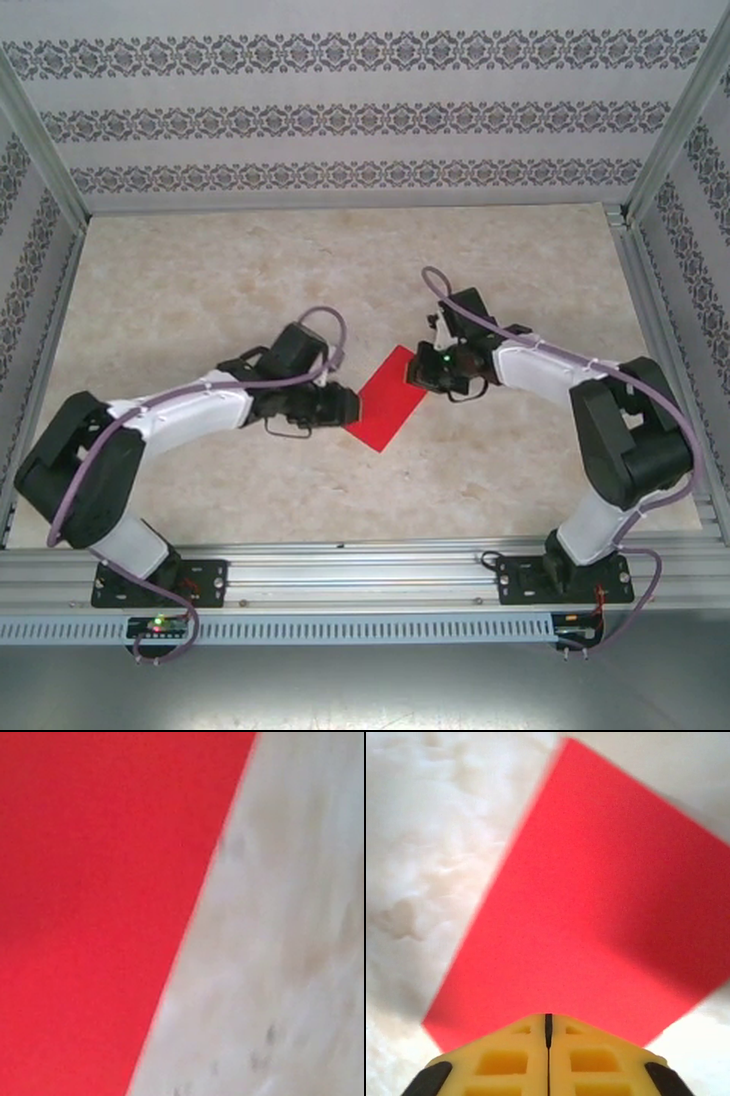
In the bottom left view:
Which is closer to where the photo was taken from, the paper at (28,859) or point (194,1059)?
the paper at (28,859)

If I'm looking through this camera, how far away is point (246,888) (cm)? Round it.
21 cm

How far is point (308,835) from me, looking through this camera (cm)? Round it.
23 cm

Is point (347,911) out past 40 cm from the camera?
no

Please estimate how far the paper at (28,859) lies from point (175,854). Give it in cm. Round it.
5 cm

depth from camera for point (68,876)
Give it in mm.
157 mm

